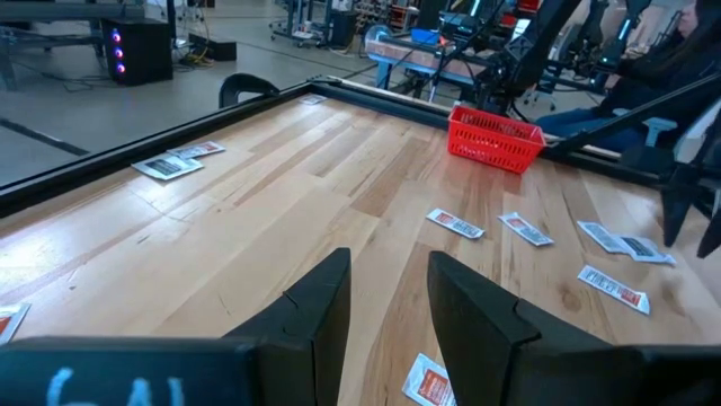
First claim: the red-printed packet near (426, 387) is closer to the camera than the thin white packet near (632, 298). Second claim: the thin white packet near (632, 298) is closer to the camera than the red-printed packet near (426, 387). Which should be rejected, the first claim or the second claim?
the second claim
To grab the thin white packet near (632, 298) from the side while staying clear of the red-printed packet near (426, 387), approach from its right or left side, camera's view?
right
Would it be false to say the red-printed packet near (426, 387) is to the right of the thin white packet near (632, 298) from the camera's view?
yes
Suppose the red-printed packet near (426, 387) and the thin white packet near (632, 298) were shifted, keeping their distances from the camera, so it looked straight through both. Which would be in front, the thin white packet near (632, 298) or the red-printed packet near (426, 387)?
the red-printed packet
